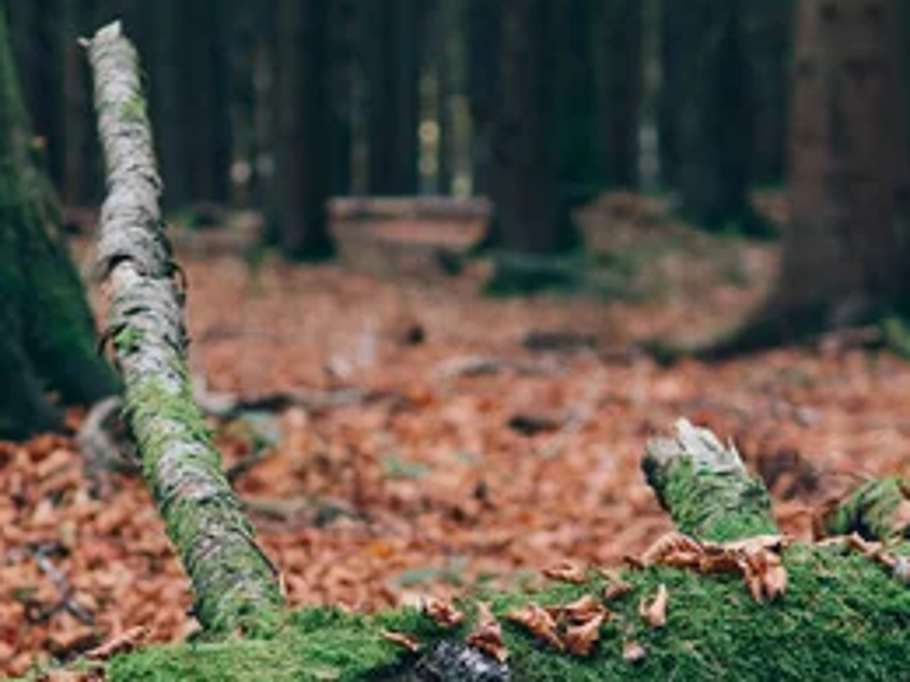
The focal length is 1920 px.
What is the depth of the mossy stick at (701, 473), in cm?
421.5
